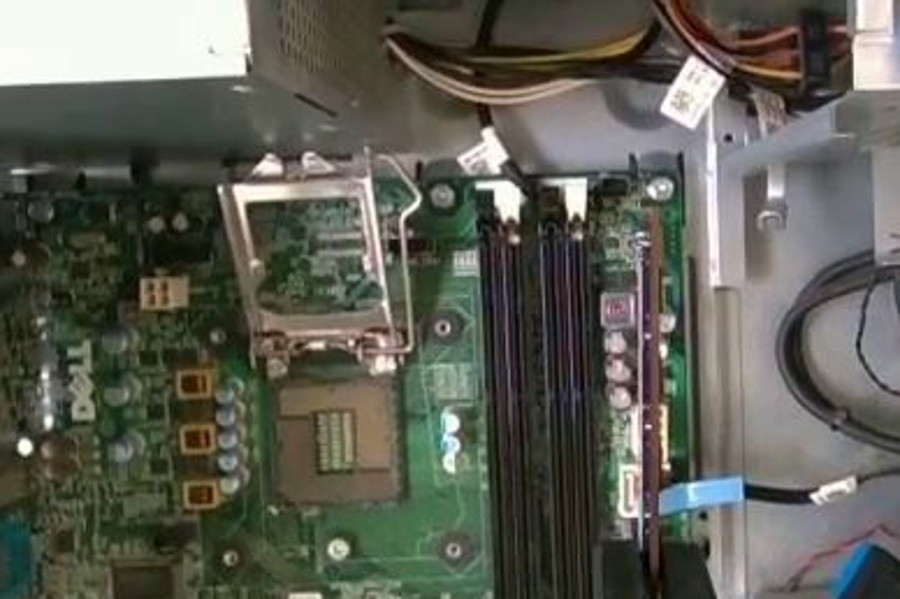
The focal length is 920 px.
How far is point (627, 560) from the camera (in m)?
0.16
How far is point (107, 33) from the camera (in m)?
0.16
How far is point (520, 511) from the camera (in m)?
0.30
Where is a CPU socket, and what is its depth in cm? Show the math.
Pixel: (332, 416)
Edges: (277, 444), (398, 440)
Size in the image = √((398 - 277)² + (444 - 440)²) = 121 px
True size ≈ 4.0 cm
Depth = focal length · true size / size in the image = 920 · 4.0 / 121 = 30.4 cm
